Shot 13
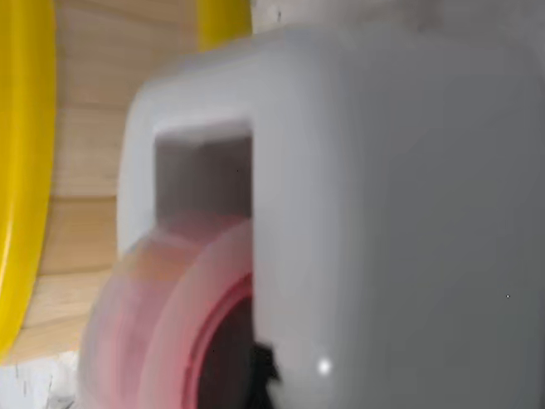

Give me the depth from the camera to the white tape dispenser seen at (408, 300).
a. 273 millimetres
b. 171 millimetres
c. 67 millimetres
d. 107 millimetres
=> c
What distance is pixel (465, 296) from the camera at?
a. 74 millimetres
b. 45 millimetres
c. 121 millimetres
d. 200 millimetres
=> a
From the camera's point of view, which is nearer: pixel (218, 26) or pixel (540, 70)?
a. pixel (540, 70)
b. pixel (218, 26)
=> a
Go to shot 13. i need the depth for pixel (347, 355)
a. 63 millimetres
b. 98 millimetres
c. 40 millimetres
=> a
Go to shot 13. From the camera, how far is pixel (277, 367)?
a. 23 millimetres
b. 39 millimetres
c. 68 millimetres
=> c
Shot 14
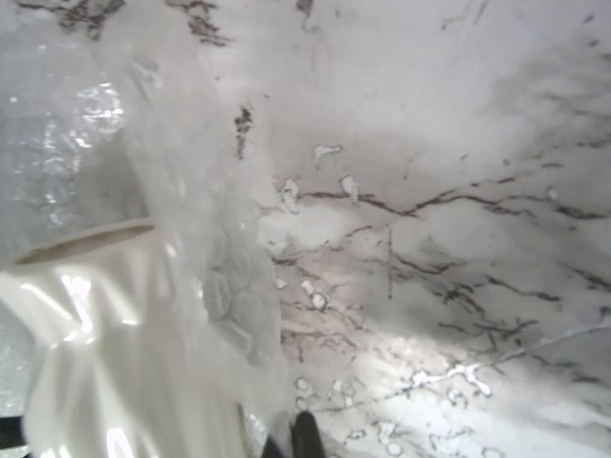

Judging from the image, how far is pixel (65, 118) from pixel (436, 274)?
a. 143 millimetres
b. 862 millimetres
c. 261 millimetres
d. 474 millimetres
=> a
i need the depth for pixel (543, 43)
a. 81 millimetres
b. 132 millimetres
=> a
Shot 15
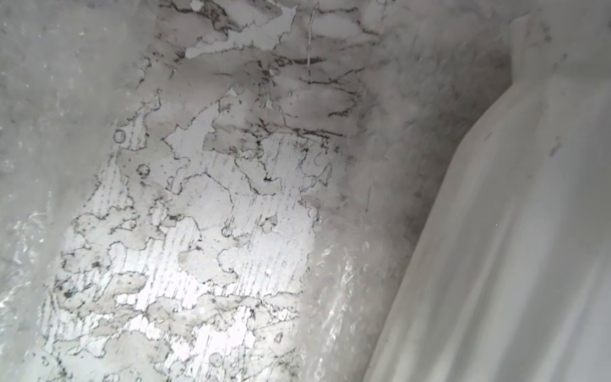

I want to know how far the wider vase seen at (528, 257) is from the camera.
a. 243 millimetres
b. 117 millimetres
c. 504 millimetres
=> b
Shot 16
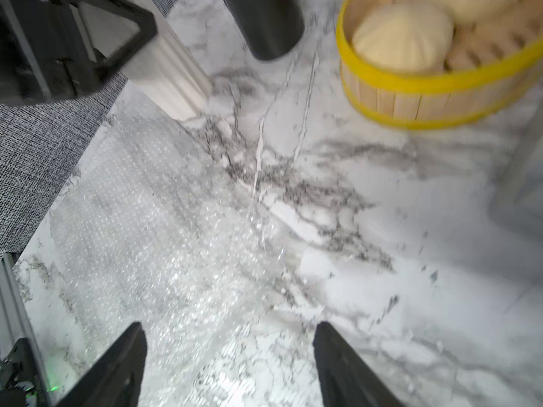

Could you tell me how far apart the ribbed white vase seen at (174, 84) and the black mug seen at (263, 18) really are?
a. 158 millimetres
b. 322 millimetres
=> a
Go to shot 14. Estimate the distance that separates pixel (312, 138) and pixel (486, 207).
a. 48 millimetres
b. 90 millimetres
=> a
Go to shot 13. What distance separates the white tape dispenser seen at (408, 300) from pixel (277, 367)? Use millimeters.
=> 17 millimetres
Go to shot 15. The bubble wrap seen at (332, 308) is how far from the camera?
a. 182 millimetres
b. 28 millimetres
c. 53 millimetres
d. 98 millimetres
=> a
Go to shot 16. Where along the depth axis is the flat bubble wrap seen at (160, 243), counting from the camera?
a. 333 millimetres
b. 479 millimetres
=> a
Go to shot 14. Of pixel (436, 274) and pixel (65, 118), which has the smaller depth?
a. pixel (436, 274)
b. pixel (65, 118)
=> a
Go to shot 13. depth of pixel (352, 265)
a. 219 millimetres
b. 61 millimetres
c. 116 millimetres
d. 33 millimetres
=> b
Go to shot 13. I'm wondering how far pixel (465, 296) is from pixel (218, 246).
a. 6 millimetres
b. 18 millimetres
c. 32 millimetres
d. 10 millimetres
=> c
